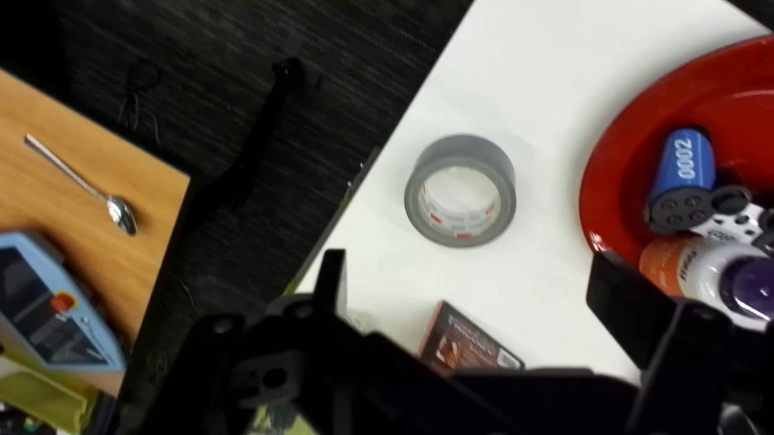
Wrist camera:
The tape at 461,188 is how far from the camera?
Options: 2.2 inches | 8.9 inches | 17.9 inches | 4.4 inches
17.9 inches
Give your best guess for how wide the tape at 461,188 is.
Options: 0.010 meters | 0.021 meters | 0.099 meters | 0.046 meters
0.099 meters
